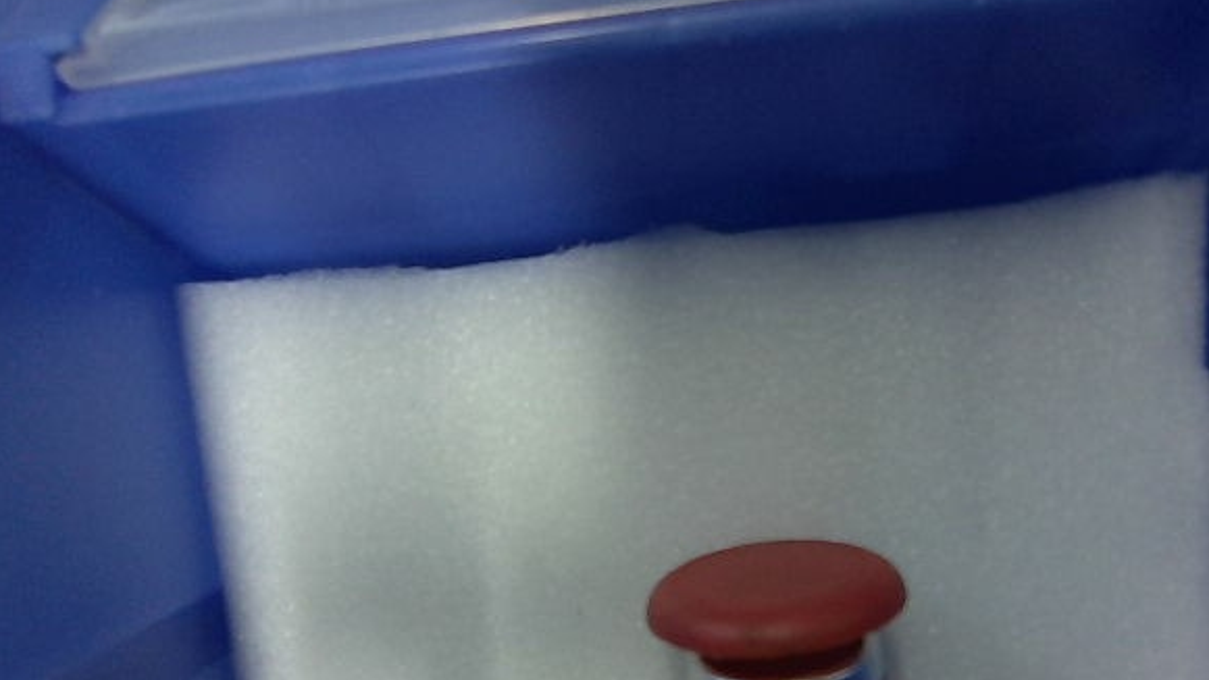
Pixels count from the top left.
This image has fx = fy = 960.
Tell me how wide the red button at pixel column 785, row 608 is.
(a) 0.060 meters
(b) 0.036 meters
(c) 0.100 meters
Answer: (b)
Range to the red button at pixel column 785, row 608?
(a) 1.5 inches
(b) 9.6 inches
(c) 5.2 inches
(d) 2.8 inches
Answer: (c)
